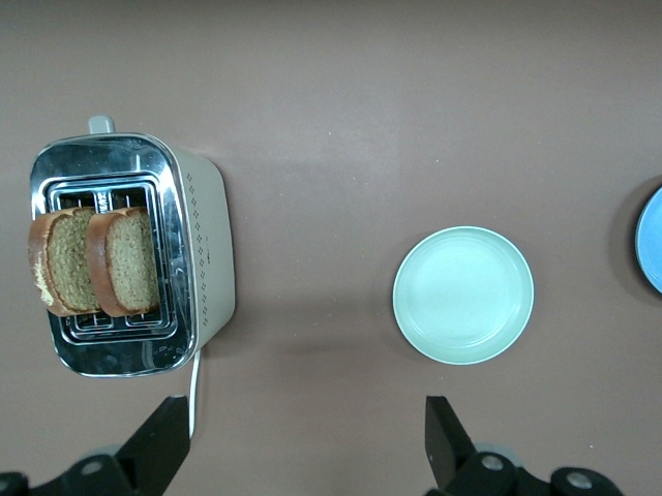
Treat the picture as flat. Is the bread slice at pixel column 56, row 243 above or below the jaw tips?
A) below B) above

B

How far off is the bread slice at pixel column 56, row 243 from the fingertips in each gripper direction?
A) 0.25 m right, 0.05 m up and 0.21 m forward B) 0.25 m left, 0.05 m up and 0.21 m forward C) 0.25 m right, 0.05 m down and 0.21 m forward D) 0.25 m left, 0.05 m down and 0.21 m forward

B

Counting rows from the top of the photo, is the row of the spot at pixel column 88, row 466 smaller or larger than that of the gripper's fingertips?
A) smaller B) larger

B

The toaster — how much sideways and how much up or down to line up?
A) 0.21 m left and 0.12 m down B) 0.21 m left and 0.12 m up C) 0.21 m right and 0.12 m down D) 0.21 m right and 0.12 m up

B

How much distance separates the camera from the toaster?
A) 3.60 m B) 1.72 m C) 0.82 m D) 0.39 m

D

